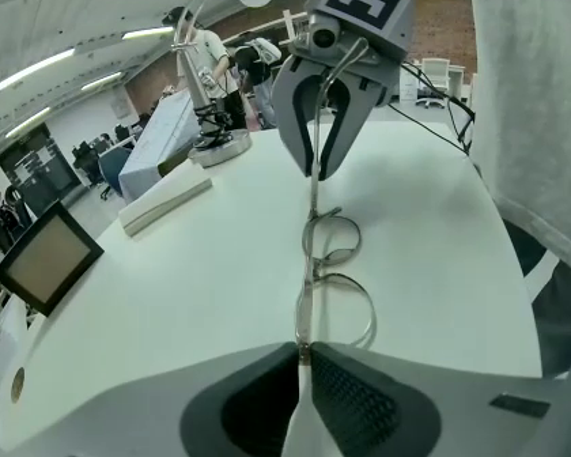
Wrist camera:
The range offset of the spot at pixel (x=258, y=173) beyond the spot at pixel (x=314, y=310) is 19.1 cm.
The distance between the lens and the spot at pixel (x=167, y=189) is 33.5 cm.
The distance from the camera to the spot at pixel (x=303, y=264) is 17.0 cm.
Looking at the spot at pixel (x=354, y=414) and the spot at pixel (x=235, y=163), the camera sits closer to the spot at pixel (x=354, y=414).
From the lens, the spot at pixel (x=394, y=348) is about 10.2 cm away.
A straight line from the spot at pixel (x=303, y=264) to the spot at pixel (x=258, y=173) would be 20.6 cm long.
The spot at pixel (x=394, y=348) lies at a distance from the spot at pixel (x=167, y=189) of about 38.5 cm.
